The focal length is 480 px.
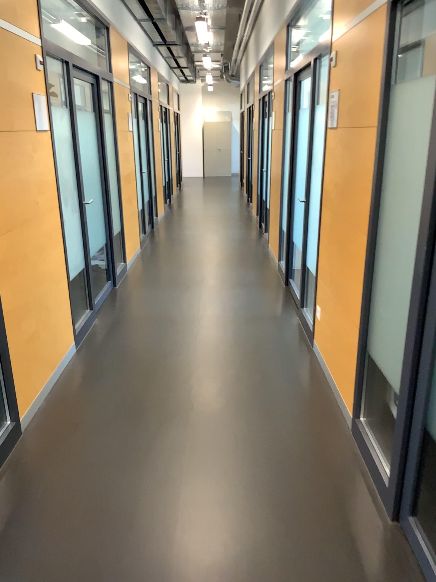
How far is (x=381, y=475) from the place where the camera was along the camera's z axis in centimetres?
223

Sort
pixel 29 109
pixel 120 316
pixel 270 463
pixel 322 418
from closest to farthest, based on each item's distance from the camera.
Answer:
pixel 270 463 → pixel 29 109 → pixel 322 418 → pixel 120 316

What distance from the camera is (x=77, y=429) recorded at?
2.66 metres

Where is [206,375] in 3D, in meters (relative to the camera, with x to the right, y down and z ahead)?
(-0.07, 0.61, 3.25)

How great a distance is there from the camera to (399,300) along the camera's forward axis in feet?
6.43

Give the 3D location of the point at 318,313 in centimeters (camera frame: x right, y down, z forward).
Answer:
(70, 20, 337)

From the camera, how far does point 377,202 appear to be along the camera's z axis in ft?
7.40

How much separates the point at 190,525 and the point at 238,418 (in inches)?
32.3

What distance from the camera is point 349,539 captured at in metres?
1.93

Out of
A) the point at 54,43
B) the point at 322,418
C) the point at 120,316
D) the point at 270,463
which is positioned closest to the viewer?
the point at 270,463

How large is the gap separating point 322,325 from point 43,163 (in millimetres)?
2056

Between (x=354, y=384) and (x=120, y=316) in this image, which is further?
(x=120, y=316)

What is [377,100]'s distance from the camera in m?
2.16

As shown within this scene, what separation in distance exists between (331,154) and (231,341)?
157cm

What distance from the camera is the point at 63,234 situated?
3.30 metres

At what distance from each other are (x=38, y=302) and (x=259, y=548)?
179cm

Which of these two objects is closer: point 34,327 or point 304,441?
point 304,441

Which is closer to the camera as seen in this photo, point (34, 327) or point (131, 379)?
point (34, 327)

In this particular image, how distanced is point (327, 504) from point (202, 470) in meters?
0.60

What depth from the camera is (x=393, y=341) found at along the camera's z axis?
2.06m

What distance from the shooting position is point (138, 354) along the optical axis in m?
3.56

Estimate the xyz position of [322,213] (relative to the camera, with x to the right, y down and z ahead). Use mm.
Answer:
(721, -485, 3305)

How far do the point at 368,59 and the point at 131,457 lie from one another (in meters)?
2.28
